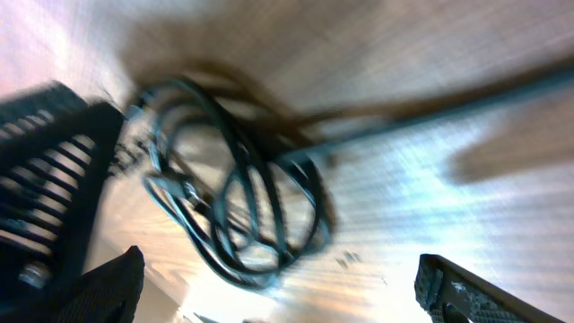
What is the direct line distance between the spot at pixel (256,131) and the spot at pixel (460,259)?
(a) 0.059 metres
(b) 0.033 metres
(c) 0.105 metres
(c)
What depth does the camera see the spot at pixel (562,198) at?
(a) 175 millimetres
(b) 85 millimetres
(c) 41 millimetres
(b)
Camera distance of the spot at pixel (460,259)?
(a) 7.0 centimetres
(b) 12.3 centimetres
(b)
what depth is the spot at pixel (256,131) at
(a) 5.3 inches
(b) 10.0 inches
(a)
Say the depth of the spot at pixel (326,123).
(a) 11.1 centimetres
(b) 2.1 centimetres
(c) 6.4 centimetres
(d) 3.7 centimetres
(a)
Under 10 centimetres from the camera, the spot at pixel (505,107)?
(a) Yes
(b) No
(a)
